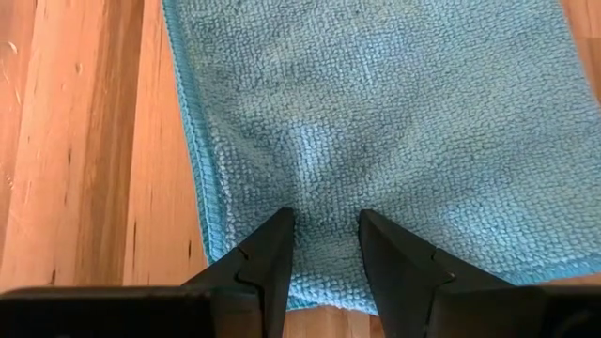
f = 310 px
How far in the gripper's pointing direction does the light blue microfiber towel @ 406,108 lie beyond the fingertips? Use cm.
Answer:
1.6 cm ahead.
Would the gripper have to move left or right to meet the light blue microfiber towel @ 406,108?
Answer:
Right, I think.
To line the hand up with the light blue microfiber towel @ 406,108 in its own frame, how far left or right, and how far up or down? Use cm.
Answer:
You'd move 2.8 cm to the right and 3.9 cm up.
